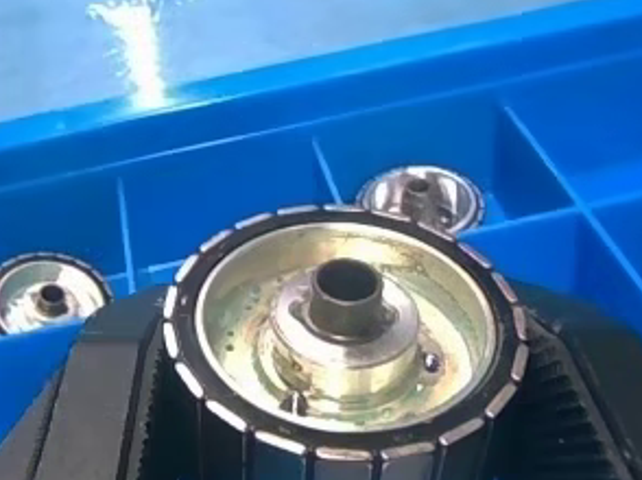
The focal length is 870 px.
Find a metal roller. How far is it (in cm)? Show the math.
Position in the image: (346, 348)
Opposite edges: (164, 342), (500, 440)
Size in pixels = √((500 − 164)² + (440 − 342)²) = 350 px
Physical size ≈ 3.2 cm
Distance = focal length × physical size / size in pixels = 870 × 3.2 / 350 = 8.0 cm
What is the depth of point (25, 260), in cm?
21.8
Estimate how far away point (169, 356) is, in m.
0.08
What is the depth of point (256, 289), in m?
0.09
